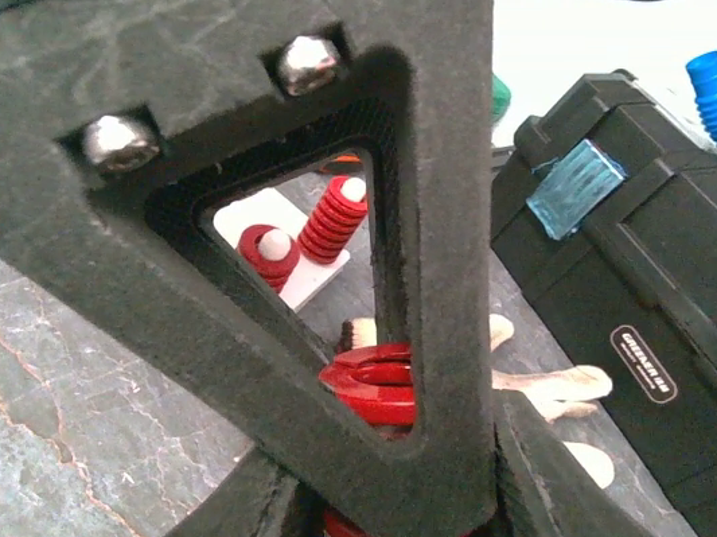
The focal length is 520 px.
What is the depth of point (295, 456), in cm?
6.7
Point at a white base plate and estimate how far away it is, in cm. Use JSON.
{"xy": [267, 207], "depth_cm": 34.4}
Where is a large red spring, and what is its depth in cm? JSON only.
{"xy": [339, 211], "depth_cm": 30.6}
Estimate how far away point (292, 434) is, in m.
0.066
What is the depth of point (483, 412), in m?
0.071
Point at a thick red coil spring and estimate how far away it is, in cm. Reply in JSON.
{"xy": [276, 272], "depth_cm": 24.4}
